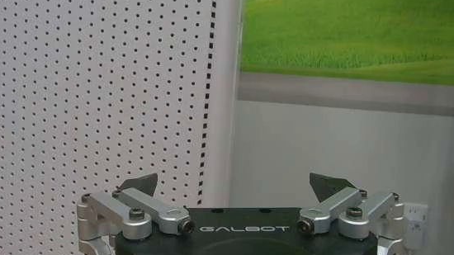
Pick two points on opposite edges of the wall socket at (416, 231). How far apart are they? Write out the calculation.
True size ≈ 12.2 cm
Opposite edges: (416, 204), (416, 249)
Size in pixels = 249 − 204 = 45 px
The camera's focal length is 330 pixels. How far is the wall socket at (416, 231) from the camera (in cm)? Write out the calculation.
Distance = focal length × true size ÷ size in pixels = 330 × 12.2 ÷ 45 = 89.5 cm
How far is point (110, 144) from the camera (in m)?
0.48
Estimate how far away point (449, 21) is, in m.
0.86
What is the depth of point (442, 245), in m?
0.92
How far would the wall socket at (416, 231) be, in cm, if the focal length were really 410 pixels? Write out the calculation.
Distance = focal length × true size ÷ size in pixels = 410 × 12.2 ÷ 45 = 111.2 cm
